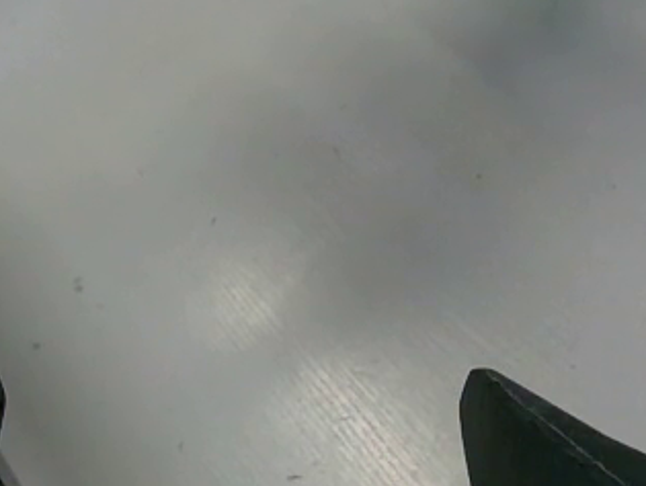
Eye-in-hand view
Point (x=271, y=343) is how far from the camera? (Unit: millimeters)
Approx. 402 mm.

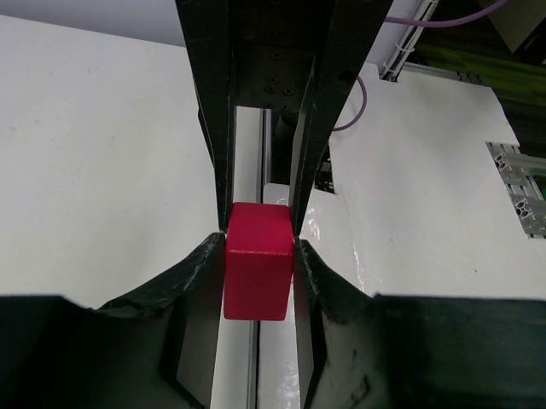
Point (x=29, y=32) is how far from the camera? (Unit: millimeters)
Approx. 654 mm.

